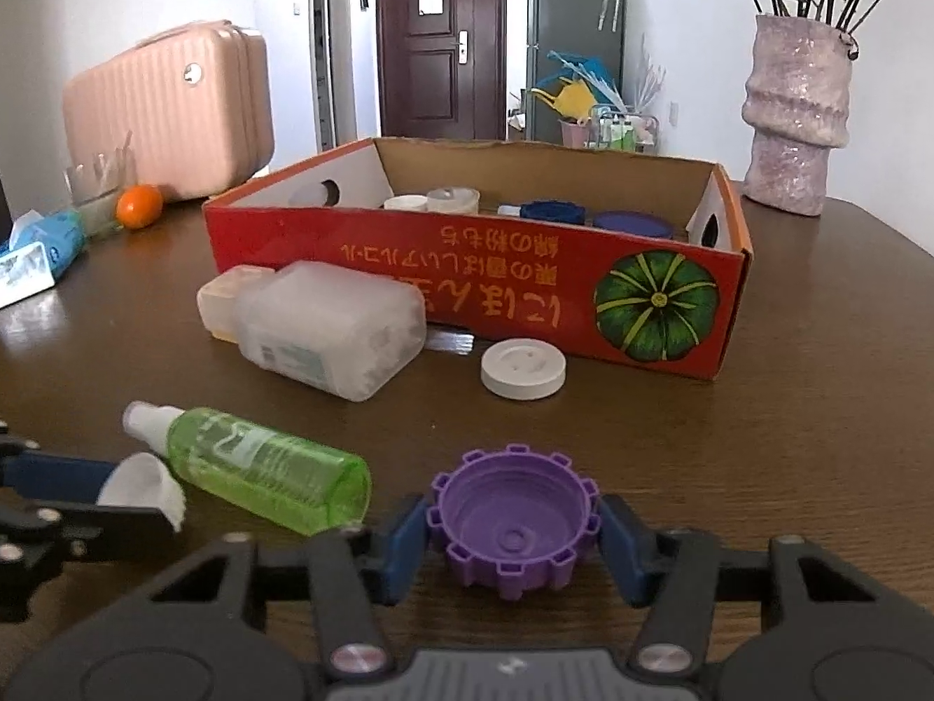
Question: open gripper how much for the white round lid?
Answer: For the white round lid, the width is 4.0 cm.

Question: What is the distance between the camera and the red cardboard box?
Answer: The red cardboard box sits 25.8 cm from the camera.

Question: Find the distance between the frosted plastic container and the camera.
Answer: The distance between the lens and the frosted plastic container is 22.2 cm.

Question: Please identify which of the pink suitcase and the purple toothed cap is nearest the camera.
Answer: Of the two, the pink suitcase and the purple toothed cap, the one nearest the camera is the purple toothed cap.

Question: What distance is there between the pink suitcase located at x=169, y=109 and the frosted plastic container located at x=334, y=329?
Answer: The distance separating the pink suitcase and the frosted plastic container is roughly 54.5 cm.

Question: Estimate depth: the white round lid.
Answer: The camera's distance to the white round lid comes out to 24.5 cm.

